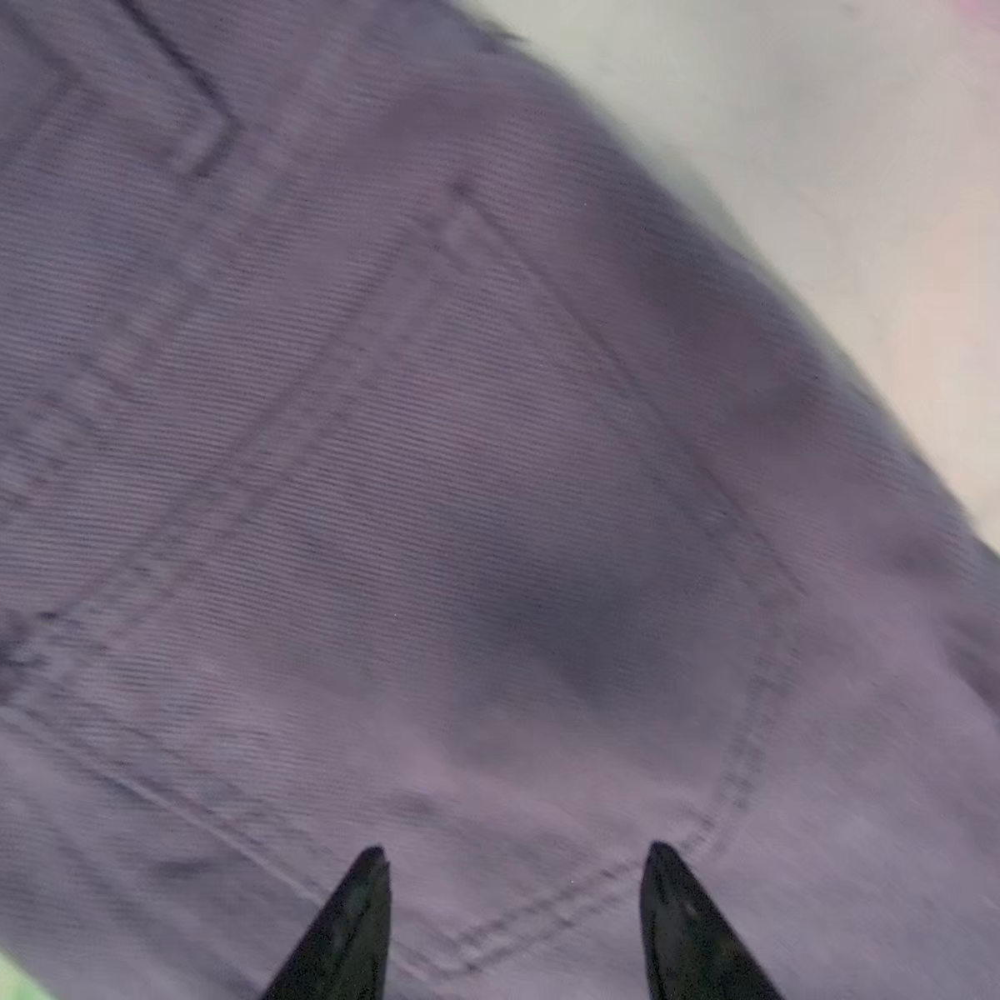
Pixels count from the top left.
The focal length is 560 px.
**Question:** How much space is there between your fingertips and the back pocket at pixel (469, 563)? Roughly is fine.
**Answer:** 6 centimetres.

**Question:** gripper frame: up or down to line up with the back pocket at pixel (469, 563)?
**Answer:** Up.

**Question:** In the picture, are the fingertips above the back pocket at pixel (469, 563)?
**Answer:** No.

